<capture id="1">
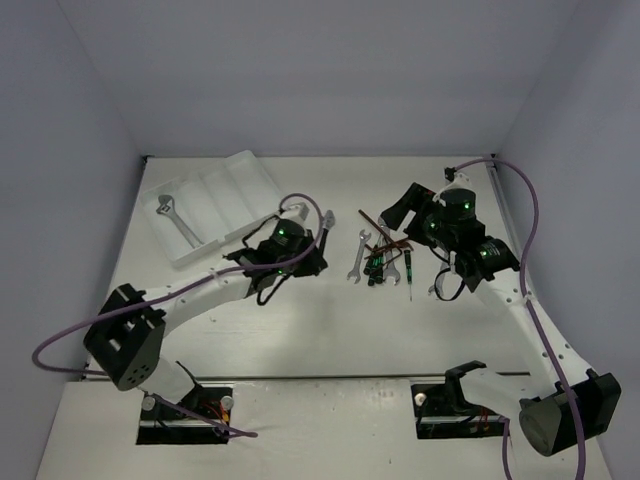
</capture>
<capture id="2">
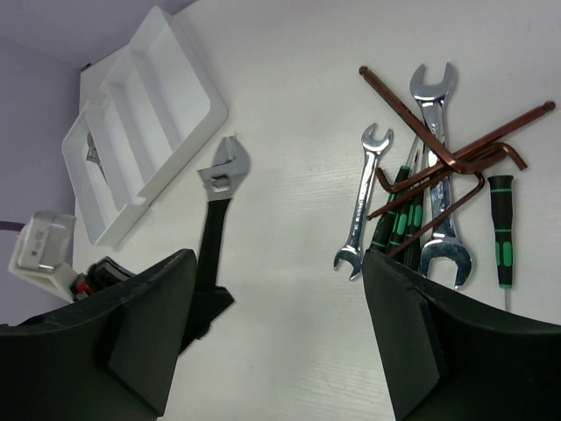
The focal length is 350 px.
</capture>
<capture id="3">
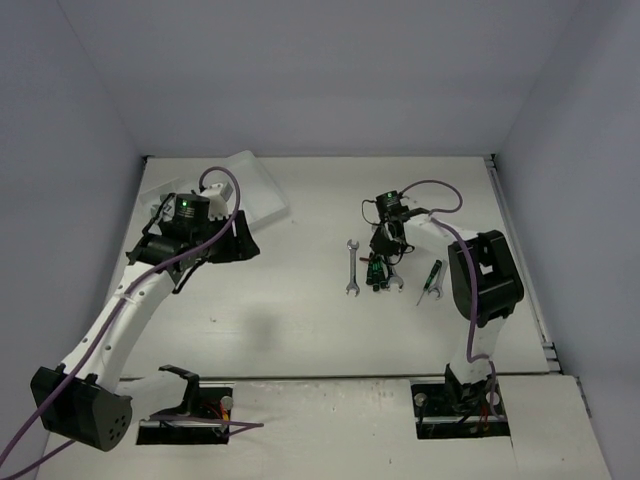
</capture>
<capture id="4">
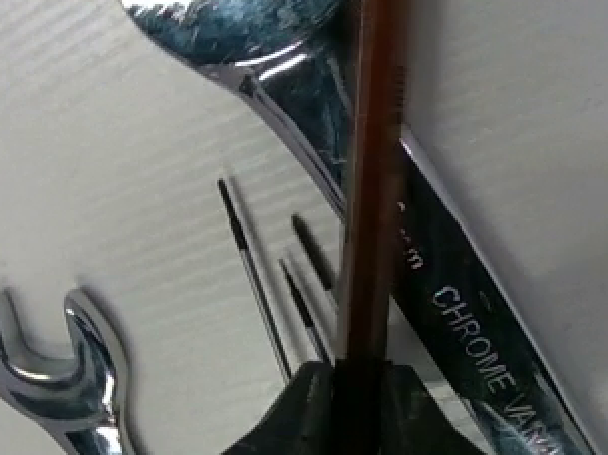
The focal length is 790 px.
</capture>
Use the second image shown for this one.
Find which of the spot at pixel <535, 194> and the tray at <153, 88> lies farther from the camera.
the tray at <153, 88>
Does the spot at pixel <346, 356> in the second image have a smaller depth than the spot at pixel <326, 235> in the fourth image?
no
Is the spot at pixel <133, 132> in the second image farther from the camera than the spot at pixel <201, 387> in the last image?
yes
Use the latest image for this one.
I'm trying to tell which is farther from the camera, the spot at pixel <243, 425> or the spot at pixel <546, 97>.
the spot at pixel <243, 425>
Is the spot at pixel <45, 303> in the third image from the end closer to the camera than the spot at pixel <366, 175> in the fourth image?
no
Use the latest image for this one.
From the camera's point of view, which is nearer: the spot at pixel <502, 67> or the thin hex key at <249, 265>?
the spot at pixel <502, 67>
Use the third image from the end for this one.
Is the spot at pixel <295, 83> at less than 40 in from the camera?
yes
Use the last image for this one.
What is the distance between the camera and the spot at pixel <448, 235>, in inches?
approx. 5.2 in
